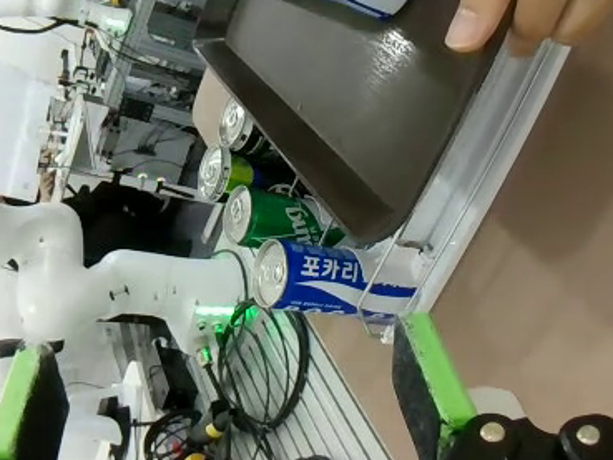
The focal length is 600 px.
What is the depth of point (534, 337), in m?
0.391
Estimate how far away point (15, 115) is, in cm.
260.4
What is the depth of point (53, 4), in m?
2.501
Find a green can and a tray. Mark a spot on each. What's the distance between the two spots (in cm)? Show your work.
Green can: at (259, 216), depth ~ 49.6 cm
Tray: at (359, 97), depth ~ 38.1 cm
Gap in the image plane ~ 10.7 cm
Depth gap = 49.6 - 38.1 = 11.5 cm
Distance = sqrt(gap in the image plane**2 + depth gap**2) = sqrt(10.7**2 + 11.5**2) = 15.7 cm
